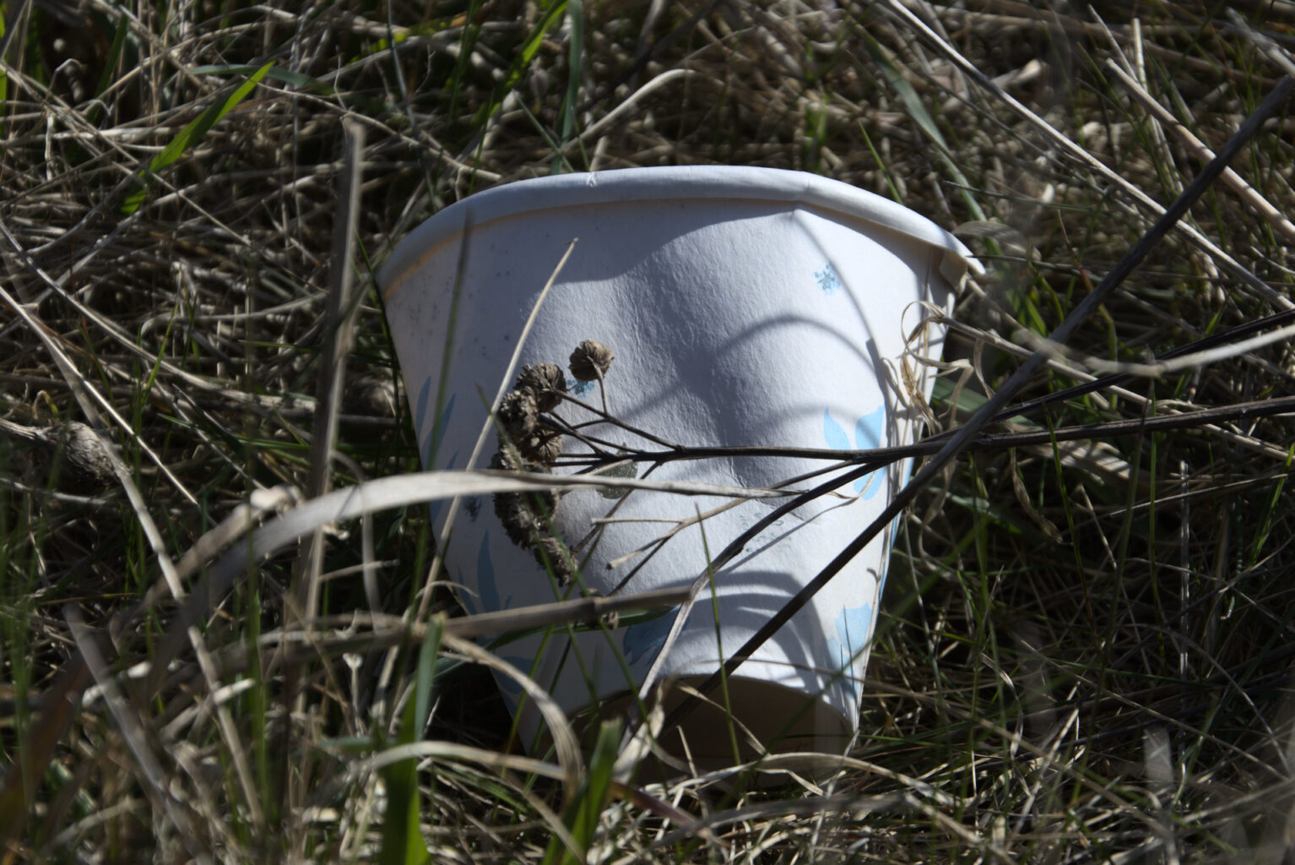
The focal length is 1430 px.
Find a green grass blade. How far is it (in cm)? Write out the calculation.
Location: (192, 136)
Endpoints: (121, 204), (272, 63)
Size in pixels = √((272 − 121)² + (204 − 63)²) = 207 px
Actual size ≈ 3.6 cm
Distance = focal length × actual size ÷ size in pixels = 1430 × 3.6 ÷ 207 = 24.9 cm
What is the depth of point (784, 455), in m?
0.184
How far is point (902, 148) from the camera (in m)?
0.306
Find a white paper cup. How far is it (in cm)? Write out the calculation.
Location: (684, 374)
Endpoints: (601, 172), (798, 748)
Size in pixels = √((798 − 601)² + (748 − 172)²) = 609 px
Actual size ≈ 8.1 cm
Distance = focal length × actual size ÷ size in pixels = 1430 × 8.1 ÷ 609 = 19.0 cm
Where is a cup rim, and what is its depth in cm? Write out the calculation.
Location: (663, 192)
Endpoints: (394, 249), (948, 233)
Size in pixels = √((948 − 394)² + (249 − 233)²) = 554 px
Actual size ≈ 7.4 cm
Distance = focal length × actual size ÷ size in pixels = 1430 × 7.4 ÷ 554 = 19.1 cm
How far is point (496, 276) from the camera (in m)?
0.195
